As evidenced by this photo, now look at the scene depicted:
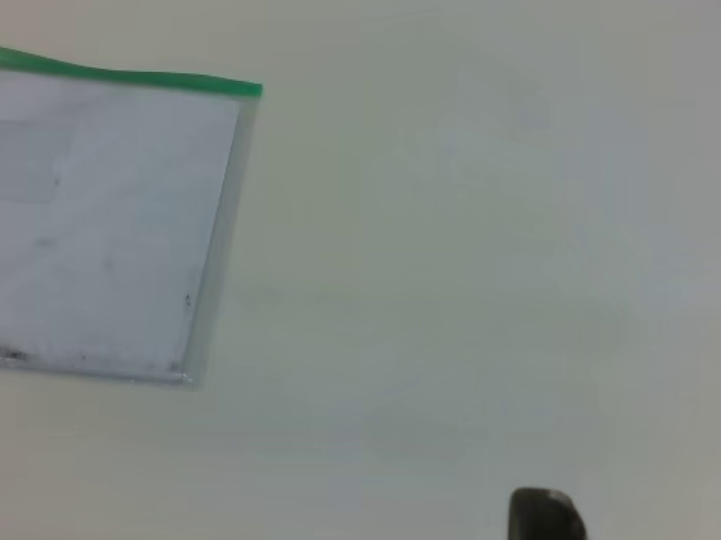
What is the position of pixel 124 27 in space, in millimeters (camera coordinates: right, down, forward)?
(-166, -171, 651)

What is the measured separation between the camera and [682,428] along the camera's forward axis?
510 millimetres

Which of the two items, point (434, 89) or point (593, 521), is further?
point (434, 89)

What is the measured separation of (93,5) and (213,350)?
0.297 m

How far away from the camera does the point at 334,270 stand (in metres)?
0.551

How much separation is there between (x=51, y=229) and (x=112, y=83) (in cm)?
12.5

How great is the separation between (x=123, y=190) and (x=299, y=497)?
228 millimetres

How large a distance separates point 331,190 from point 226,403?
0.161m

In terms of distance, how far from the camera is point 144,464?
0.475 metres

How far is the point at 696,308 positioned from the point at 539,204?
0.116 meters

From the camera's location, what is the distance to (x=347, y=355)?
0.520 meters

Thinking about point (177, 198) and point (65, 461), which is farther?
point (177, 198)

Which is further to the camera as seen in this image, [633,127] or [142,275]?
[633,127]

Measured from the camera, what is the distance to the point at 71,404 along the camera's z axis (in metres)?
0.491

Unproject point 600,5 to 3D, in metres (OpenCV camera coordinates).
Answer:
(0.181, -0.200, 0.702)

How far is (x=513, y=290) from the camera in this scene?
552 mm

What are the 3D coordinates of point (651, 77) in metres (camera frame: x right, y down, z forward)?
(0.208, -0.138, 0.664)

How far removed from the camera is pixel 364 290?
21.43 inches

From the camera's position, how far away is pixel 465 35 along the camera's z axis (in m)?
0.674

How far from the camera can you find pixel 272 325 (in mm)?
527

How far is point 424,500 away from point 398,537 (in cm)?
2.4
